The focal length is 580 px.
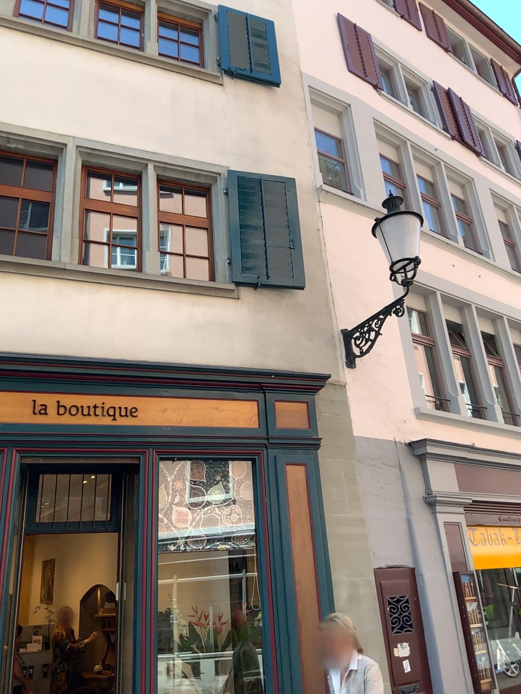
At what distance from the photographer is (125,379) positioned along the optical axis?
187 inches

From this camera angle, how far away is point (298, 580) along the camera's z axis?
4.64 meters

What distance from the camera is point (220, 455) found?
4.90 metres

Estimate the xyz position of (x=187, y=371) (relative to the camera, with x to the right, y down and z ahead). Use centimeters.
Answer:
(-63, 22, 492)

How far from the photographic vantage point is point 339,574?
4902 mm

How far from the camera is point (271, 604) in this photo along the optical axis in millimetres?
4531

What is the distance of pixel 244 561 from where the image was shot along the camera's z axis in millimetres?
4777

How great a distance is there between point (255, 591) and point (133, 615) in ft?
3.27

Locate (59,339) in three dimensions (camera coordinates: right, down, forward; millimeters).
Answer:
(-1645, -51, 4734)

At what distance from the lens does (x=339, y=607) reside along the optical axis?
15.8 feet

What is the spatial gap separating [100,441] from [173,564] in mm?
1135

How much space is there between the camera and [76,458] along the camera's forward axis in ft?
14.7

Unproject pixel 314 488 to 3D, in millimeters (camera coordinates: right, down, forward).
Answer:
(456, 1224, 4973)

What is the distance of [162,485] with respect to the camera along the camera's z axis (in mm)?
4660
